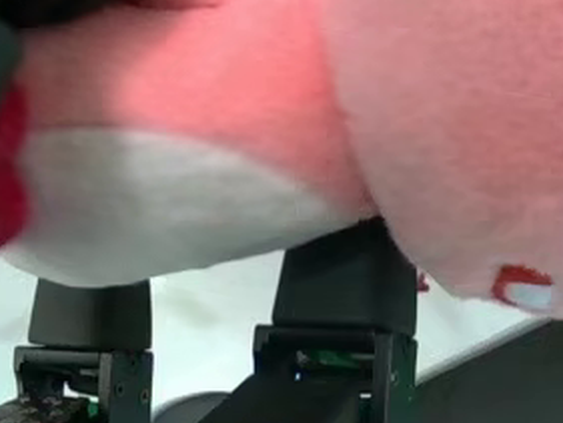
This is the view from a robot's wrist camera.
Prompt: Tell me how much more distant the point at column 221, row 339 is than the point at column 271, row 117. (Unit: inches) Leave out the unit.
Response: 11.4

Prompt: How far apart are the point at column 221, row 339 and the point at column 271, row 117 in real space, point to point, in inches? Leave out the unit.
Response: 11.8

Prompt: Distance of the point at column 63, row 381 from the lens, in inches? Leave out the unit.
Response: 5.4

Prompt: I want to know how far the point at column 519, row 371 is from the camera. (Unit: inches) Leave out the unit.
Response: 29.0

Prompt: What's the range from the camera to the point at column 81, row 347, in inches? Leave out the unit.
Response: 5.4

